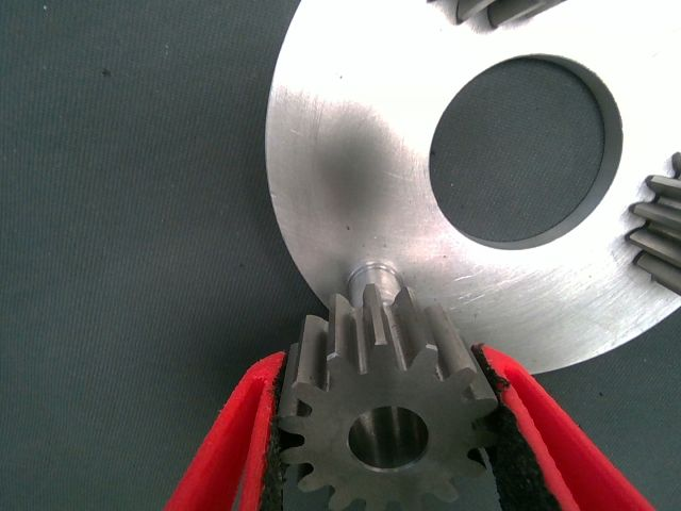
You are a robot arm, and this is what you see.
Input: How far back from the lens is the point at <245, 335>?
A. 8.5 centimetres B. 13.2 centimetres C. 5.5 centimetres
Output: B
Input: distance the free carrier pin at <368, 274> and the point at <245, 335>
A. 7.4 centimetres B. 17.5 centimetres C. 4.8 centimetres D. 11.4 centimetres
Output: C
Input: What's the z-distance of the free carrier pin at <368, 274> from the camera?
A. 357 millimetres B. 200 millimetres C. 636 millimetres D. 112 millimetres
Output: D
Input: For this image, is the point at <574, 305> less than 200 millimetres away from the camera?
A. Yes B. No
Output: A
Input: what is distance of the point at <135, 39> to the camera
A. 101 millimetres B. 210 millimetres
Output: A
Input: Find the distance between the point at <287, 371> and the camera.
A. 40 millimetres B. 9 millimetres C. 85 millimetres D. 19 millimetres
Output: C
